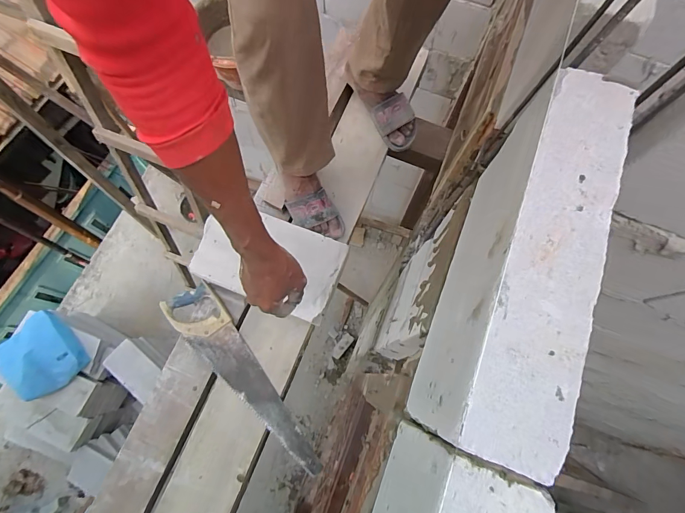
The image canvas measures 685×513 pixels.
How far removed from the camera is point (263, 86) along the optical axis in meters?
0.551

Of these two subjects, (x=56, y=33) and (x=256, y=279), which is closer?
(x=256, y=279)

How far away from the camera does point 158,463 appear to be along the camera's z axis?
0.822 m

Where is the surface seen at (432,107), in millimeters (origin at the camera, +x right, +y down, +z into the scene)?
(409, -677, 1644)

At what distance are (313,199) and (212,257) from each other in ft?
0.909

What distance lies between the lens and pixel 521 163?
0.336 metres

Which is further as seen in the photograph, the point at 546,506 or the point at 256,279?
the point at 256,279

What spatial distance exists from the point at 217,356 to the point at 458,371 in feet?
2.369

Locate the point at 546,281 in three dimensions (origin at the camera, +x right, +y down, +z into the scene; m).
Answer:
(0.156, 0.019, 0.277)

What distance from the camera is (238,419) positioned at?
84.2 cm

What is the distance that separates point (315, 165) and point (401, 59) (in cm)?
30.6

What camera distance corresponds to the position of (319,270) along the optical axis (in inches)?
33.49

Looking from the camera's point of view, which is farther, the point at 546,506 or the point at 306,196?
the point at 306,196

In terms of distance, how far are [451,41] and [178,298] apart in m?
1.267

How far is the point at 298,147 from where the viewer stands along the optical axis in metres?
0.756

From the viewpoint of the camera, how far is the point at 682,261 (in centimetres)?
54.3

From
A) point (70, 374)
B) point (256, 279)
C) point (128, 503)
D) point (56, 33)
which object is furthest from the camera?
point (70, 374)

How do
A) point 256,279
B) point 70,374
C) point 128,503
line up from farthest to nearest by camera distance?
point 70,374 → point 128,503 → point 256,279

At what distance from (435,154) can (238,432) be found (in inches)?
38.12

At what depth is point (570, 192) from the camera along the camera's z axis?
0.298 metres

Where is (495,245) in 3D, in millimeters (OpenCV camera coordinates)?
(133, -9, 315)

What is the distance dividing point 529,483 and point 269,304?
0.372m

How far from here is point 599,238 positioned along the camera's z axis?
0.287m
